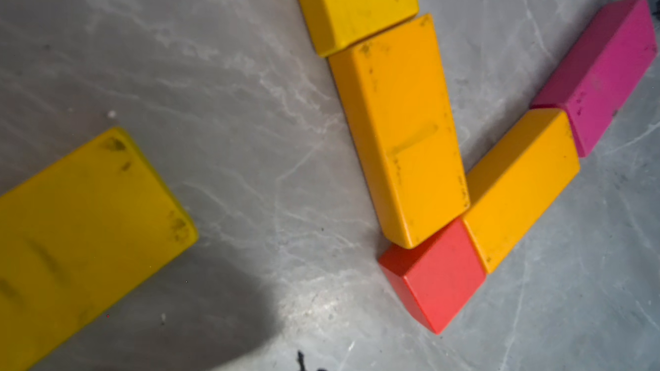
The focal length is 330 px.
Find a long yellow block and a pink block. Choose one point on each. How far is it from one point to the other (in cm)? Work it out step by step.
Long yellow block: pixel (389, 71), depth ≈ 9.4 cm
Pink block: pixel (594, 79), depth ≈ 13.7 cm
Difference in the image plane ≈ 9.4 cm
Depth difference = 13.7 - 9.4 = 4.3 cm
Distance = √(difference in the image plane² + depth difference²) = √(9.4² + 4.3²) = 10.3 cm
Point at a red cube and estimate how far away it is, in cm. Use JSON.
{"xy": [435, 274], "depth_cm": 11.6}
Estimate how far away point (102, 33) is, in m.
0.077
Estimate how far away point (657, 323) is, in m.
0.239
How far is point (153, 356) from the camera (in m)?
0.095
